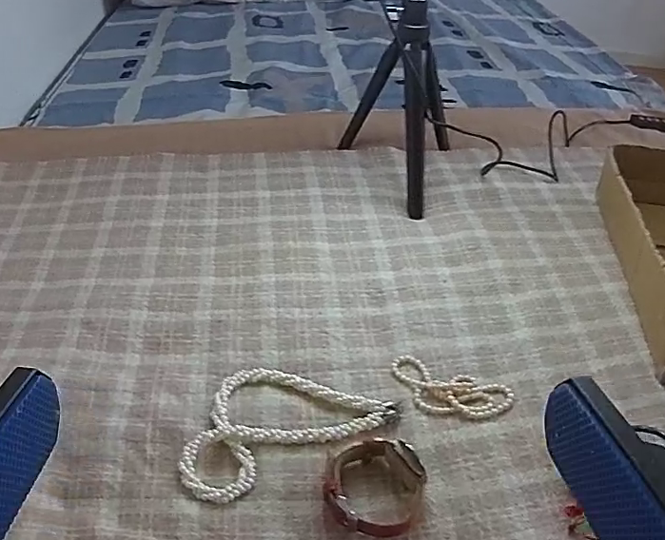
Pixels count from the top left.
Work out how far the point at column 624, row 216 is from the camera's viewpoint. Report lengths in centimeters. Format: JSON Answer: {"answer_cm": 47.6}
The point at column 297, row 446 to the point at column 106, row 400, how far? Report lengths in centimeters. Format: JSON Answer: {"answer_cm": 13.1}
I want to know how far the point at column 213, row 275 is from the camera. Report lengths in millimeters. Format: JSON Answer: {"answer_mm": 468}
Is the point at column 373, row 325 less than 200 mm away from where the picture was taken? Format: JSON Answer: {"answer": false}
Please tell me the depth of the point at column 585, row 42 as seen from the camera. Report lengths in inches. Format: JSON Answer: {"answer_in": 41.3}
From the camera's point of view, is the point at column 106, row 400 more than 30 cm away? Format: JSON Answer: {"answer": true}
